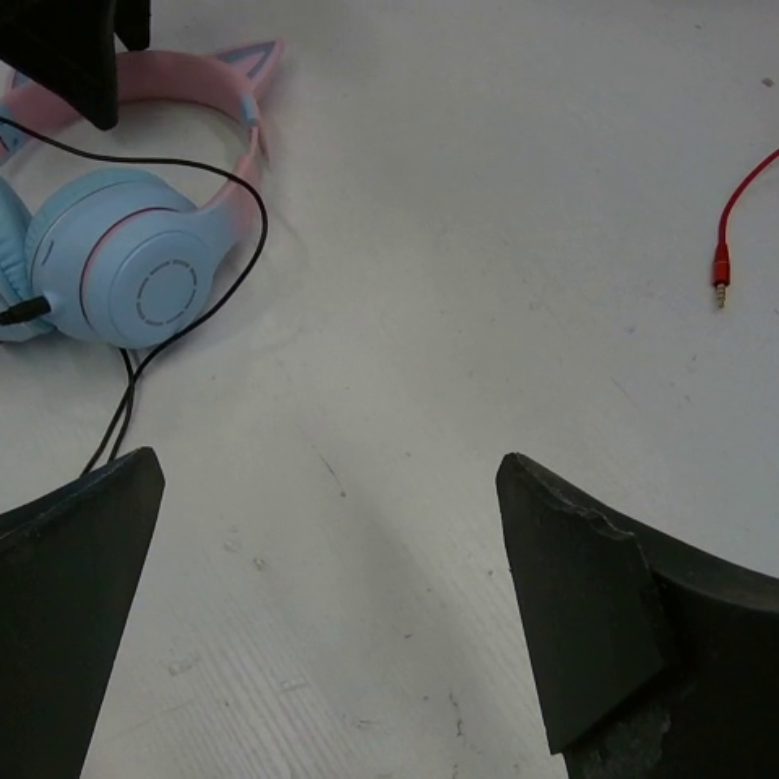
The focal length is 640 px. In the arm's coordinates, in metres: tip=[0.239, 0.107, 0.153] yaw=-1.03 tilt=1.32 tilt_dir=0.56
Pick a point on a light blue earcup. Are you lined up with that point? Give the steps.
Light blue earcup: pixel (124, 260)
Where the gripper would land if lowered vertically: (368, 571)
Gap right in the picture ≈ -0.098 m
Gap up in the picture ≈ 0.118 m
Picture right, in the arm's axes = (cos(yaw), sin(yaw)) = (cos(-1.03), sin(-1.03)) = (0.515, -0.857)
Picture up, in the arm's axes = (-sin(yaw), cos(yaw)) = (0.857, 0.515)
Move = gap right * picture right + gap up * picture up = -0.098 * (0.515, -0.857) + 0.118 * (0.857, 0.515) = (0.051, 0.145) m
Goal = tip + move = (0.239, 0.107) + (0.051, 0.145) = (0.290, 0.252) m
Length of the move = sqrt(0.051^2 + 0.145^2) = 0.154 m
Lined up (within 0.02 m)? 0.154 >= 0.02, so no
